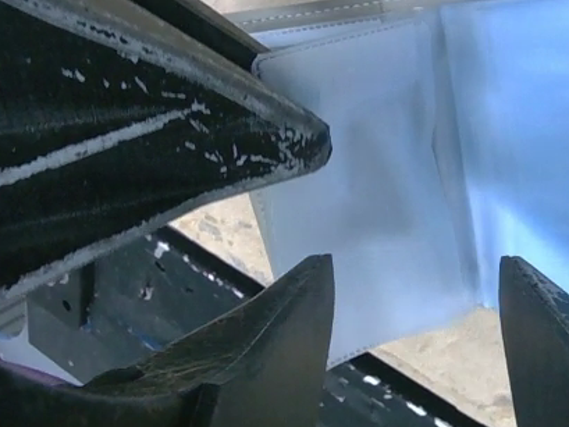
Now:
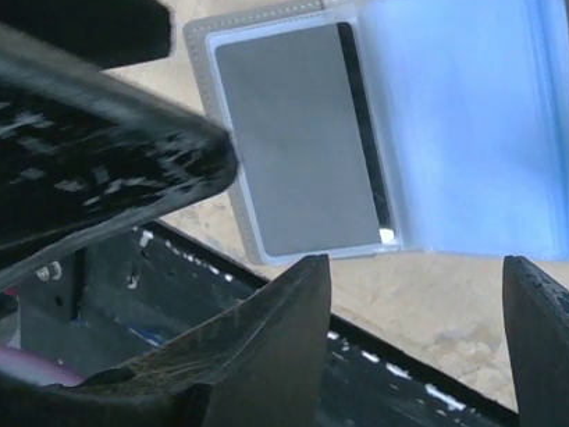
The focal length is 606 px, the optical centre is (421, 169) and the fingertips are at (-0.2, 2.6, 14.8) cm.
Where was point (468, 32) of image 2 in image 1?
out of view
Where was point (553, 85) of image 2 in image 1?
out of view
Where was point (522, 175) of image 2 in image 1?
out of view
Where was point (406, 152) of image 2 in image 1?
[484, 195]
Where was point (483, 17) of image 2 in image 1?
out of view
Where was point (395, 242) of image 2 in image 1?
[460, 293]
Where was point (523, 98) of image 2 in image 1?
out of view
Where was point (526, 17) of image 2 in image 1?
out of view
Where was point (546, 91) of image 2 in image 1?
out of view
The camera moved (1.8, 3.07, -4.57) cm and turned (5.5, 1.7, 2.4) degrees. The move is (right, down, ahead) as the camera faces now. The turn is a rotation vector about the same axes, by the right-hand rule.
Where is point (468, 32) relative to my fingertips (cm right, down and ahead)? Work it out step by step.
Match in image 1: out of view, so can't triangulate
Depth ≈ 19.6 cm
Right of the camera = (x - centre x) × depth / focal length = (468 - 421) × 19.6 / 606 = 1.5 cm
Down from the camera = (y - centre y) × depth / focal length = (32 - 169) × 19.6 / 606 = -4.4 cm
Offset = (right, down, depth) - fingertips = (1.5, -4.4, 19.6) - (-0.2, 2.6, 14.8) = (1.7, -7.0, 4.8) cm
Between the fingers? no
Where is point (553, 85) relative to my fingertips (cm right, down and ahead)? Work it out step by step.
Match in image 1: out of view, so can't triangulate
Depth ≈ 18.9 cm
Right of the camera = (x - centre x) × depth / focal length = (553 - 421) × 18.9 / 606 = 4.1 cm
Down from the camera = (y - centre y) × depth / focal length = (85 - 169) × 18.9 / 606 = -2.6 cm
Offset = (right, down, depth) - fingertips = (4.1, -2.6, 18.9) - (-0.2, 2.6, 14.8) = (4.3, -5.2, 4.1) cm
Between the fingers? no
